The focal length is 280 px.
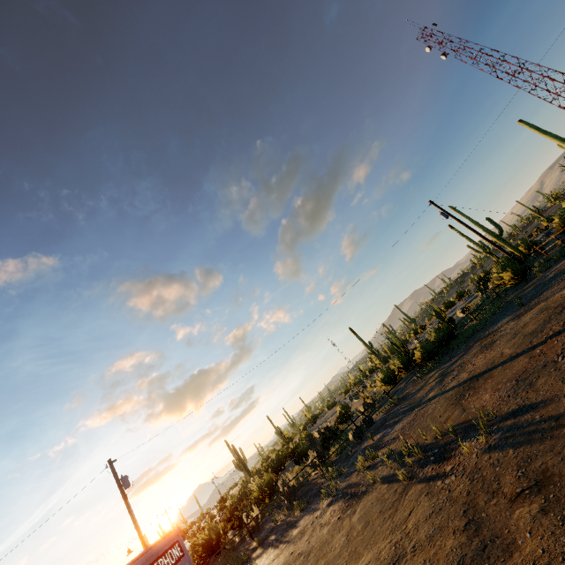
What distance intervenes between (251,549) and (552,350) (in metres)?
14.8

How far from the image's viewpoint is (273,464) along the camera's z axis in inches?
1239

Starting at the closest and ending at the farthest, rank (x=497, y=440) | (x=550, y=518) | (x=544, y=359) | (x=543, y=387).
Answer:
(x=550, y=518) < (x=497, y=440) < (x=543, y=387) < (x=544, y=359)

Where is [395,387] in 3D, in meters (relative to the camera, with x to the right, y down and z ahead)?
(8.68, 8.07, 21.61)

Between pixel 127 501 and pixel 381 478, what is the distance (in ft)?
52.8

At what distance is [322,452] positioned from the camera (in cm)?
1644

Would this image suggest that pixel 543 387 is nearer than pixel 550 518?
No

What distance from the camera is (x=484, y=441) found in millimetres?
5789

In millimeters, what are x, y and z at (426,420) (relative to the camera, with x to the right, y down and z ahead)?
(5097, 4879, 9977)

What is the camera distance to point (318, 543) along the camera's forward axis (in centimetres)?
809

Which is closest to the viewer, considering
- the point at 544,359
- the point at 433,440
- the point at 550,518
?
the point at 550,518

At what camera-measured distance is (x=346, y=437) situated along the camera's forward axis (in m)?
17.6

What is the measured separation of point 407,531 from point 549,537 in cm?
291

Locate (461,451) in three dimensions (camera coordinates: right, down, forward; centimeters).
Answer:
(400, 378, 632)

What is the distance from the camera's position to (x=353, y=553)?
623 cm

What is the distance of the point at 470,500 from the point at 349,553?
11.1 ft

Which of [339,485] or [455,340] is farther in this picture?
[455,340]

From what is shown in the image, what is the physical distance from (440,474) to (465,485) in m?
1.20

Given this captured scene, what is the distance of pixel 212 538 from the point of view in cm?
1809

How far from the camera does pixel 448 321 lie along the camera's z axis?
2411cm

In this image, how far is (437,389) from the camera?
12.4 m

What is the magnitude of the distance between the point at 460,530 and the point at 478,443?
220 centimetres

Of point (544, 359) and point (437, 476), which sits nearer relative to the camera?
point (437, 476)
